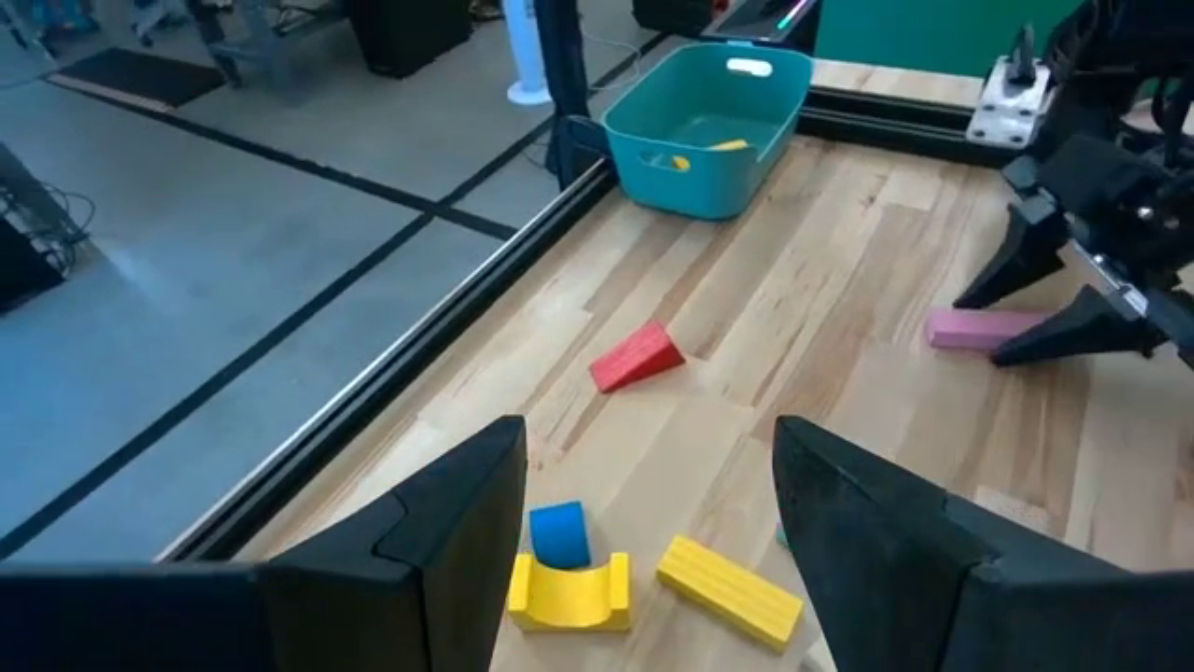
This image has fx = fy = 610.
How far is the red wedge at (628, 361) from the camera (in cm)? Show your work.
Real size: about 6.2 cm
Edge pixels: (594, 379), (672, 339)
Apparent size = sqrt((672 - 594)^2 + (379 - 339)^2) = 88 px
Distance = focal length * real size / apparent size = 610 * 6.2 / 88 = 43.0 cm
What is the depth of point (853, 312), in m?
0.45
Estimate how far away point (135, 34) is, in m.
4.01
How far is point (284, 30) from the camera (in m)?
3.11
